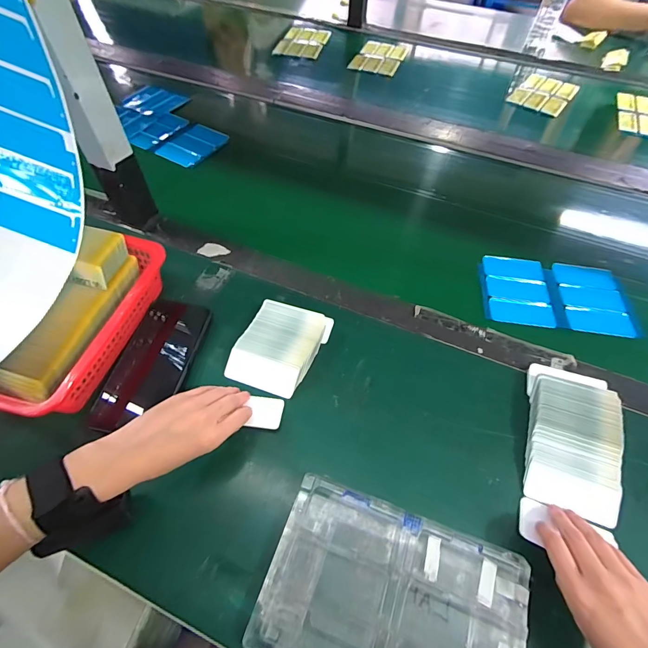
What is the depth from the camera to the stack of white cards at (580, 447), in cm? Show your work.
Opposite edges: (583, 375), (577, 515)
Real size across the view ≈ 14.6 cm
Size in the image = sqrt((583 - 577)^2 + (515 - 375)^2) = 140 px
Focal length ≈ 360 px
Depth = focal length * real size / size in the image = 360 * 14.6 / 140 = 37.5 cm
